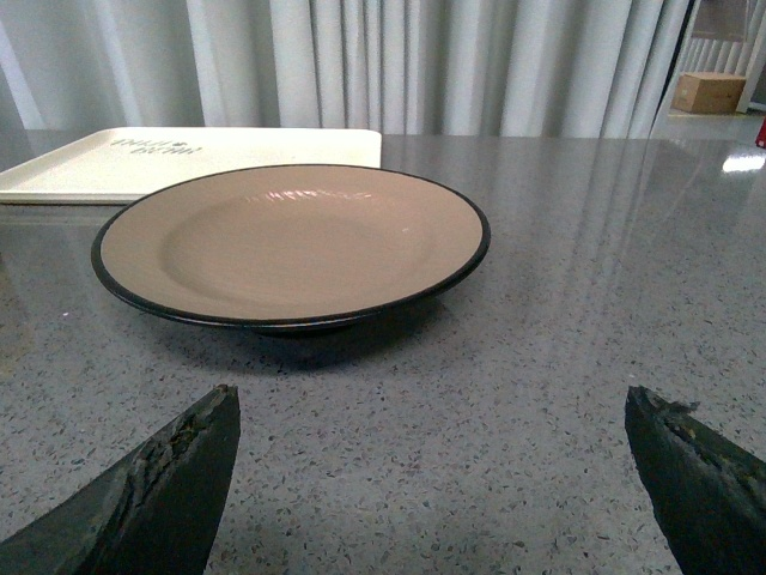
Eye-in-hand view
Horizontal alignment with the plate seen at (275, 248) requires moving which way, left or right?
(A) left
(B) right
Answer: (A) left
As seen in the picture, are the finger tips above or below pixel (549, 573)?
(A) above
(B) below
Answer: (A) above
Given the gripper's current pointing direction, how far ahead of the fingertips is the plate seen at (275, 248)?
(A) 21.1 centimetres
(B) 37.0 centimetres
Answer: (A) 21.1 centimetres
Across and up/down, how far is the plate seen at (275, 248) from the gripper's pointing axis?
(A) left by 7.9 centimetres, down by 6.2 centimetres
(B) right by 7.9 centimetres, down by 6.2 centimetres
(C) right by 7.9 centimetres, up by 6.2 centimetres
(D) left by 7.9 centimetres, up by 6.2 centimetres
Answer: (A) left by 7.9 centimetres, down by 6.2 centimetres
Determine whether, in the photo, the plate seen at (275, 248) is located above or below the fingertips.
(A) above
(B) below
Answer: (A) above
